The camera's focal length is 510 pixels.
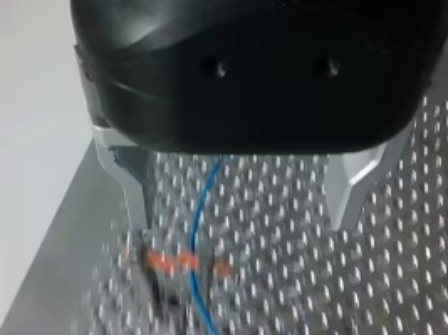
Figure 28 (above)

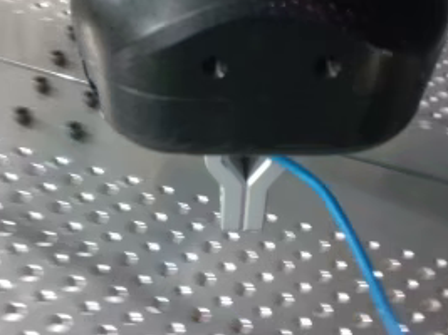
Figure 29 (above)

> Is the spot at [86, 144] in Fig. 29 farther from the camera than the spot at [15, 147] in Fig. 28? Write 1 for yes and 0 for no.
0
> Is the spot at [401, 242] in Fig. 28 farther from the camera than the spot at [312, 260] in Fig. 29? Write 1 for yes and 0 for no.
1
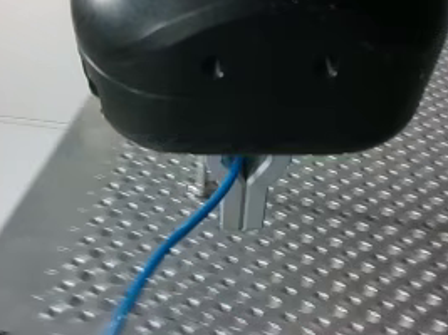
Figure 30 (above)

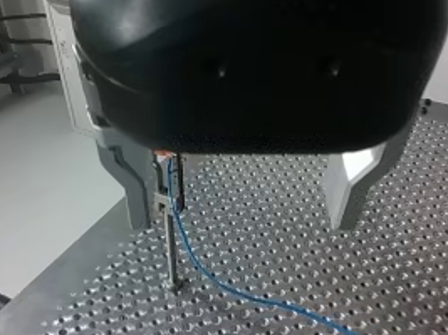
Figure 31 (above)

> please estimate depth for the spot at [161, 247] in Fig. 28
about 38.4 cm
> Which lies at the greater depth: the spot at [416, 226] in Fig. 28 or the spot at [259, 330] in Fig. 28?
the spot at [416, 226] in Fig. 28
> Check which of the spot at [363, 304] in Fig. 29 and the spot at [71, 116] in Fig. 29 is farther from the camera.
the spot at [71, 116] in Fig. 29
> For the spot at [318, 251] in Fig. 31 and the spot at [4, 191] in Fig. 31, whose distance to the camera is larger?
the spot at [4, 191] in Fig. 31
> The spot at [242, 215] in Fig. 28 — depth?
about 40.3 cm
